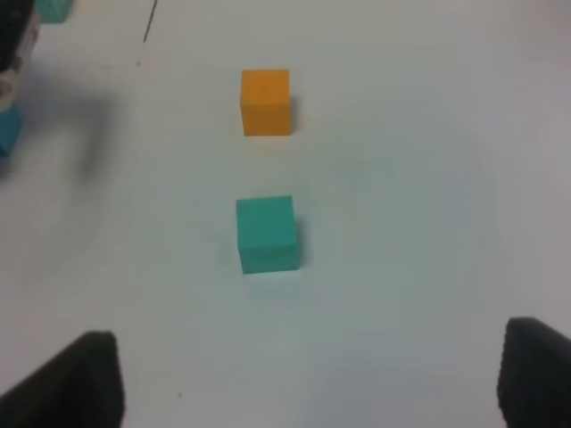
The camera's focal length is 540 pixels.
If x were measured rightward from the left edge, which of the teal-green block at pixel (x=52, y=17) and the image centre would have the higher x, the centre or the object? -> the centre
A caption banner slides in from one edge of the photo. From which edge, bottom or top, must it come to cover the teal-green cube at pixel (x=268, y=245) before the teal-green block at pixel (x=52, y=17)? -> bottom
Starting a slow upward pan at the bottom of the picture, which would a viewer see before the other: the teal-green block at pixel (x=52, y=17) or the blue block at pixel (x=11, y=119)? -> the blue block
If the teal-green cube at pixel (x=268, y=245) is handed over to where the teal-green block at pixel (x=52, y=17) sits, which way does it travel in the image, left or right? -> left
